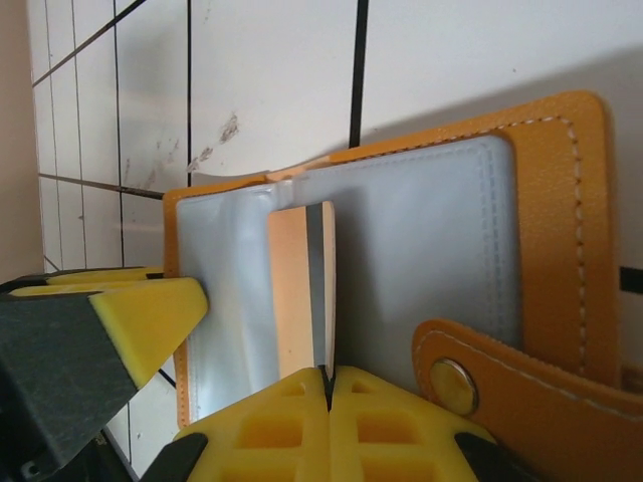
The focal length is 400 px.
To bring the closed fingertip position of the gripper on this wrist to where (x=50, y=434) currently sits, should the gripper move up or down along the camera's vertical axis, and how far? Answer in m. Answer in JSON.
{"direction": "down", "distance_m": 0.026}

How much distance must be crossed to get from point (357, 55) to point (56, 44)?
0.373 m

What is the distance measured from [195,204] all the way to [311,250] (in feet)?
0.238

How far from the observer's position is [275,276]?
0.118 meters

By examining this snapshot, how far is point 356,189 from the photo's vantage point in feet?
0.305

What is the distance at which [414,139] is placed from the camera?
8.1cm

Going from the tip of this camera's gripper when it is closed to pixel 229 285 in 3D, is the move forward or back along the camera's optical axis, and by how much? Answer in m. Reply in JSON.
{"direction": "forward", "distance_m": 0.045}

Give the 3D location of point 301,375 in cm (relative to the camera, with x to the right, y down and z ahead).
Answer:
(-0.4, 2.8, 8.5)

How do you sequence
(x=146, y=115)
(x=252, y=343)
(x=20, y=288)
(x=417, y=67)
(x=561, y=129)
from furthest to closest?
(x=146, y=115)
(x=20, y=288)
(x=252, y=343)
(x=417, y=67)
(x=561, y=129)

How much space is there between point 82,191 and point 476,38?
1.106ft

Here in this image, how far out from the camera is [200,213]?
0.486ft

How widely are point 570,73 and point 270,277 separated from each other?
0.088 meters

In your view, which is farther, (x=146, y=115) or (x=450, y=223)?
(x=146, y=115)

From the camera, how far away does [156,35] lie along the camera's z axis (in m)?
0.194

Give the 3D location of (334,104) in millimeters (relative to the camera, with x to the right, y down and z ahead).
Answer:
(4, -39, 111)

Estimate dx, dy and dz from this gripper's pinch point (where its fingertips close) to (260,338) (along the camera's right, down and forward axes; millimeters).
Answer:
(-22, -4, 35)

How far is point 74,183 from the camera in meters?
0.344

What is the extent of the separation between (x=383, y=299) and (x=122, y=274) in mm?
130

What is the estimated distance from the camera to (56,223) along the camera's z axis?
419 mm

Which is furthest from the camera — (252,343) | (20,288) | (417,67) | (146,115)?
(146,115)

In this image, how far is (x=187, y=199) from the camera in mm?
154

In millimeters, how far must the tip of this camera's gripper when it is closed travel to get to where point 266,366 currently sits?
39

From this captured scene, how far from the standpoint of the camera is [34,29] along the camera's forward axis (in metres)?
0.419

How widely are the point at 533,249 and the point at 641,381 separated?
27 mm

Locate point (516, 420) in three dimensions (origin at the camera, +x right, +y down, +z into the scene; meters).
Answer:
(0.029, 0.026, 0.059)

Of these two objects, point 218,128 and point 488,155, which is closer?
point 488,155
